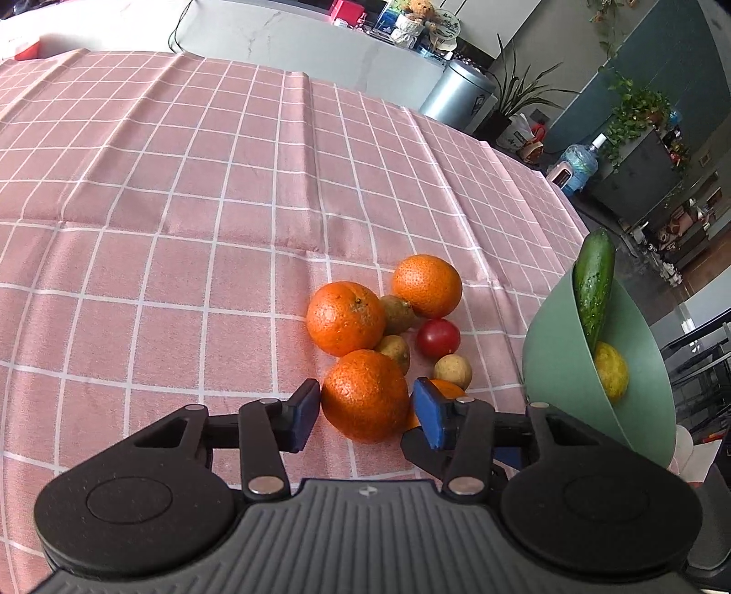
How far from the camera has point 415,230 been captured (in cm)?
29.4

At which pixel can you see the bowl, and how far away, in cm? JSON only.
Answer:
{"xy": [557, 366], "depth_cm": 19.7}

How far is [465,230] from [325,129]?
0.182 metres

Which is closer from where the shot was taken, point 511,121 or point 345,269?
point 345,269

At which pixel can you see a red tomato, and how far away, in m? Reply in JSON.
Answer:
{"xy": [437, 337], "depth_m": 0.211}

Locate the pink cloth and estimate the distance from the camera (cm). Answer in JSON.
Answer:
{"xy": [182, 206], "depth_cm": 19.9}

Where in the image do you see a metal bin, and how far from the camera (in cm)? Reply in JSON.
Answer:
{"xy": [457, 96], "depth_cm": 130.3}

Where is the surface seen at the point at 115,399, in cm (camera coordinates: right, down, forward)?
(-12.1, 4.5, 12.6)

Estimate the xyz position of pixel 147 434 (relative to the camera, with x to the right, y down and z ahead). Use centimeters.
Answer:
(-5.8, 3.4, 7.1)

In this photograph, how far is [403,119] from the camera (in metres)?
0.435

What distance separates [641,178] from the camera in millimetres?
2109

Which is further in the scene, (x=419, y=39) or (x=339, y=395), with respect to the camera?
(x=419, y=39)

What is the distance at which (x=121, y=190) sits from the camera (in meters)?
0.181

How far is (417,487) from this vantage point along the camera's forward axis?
0.058m

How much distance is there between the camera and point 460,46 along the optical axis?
1459 millimetres

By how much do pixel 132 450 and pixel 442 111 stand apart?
5.495 feet

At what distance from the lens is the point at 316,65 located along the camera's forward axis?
1.270 meters

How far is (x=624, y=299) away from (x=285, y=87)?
45.8cm

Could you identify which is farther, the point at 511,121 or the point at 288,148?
the point at 511,121

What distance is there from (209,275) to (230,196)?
0.073 meters

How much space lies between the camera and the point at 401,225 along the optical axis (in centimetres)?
29.0
